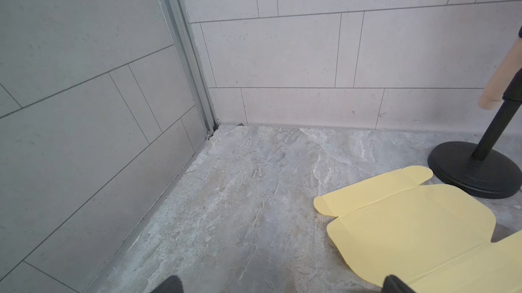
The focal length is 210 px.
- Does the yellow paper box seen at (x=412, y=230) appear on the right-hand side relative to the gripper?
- yes
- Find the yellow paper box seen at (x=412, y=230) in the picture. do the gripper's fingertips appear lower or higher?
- lower
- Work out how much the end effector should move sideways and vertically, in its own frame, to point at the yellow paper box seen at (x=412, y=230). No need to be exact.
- 0.17 m right, 0.10 m down
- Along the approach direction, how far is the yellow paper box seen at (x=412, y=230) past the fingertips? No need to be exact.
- 0.14 m
